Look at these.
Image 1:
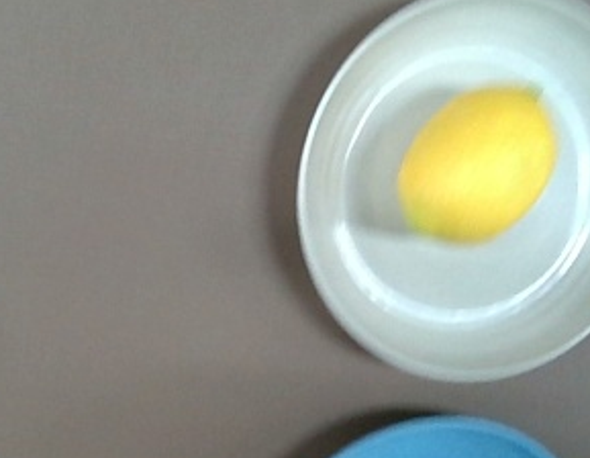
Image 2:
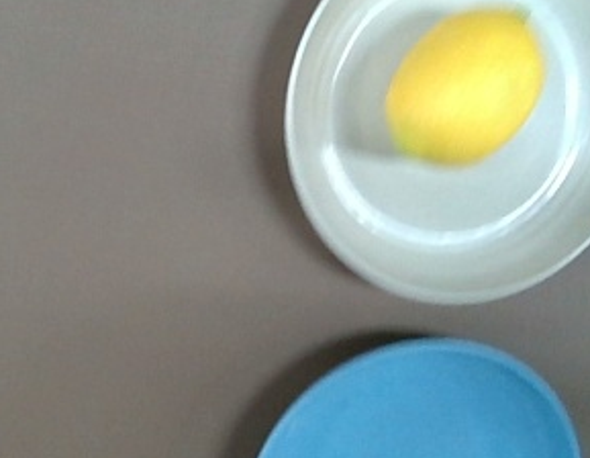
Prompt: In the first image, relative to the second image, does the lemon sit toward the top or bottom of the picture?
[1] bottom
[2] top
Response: 1

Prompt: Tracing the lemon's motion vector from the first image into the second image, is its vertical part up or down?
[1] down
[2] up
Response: 2

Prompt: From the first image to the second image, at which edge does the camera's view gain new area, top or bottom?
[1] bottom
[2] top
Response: 1

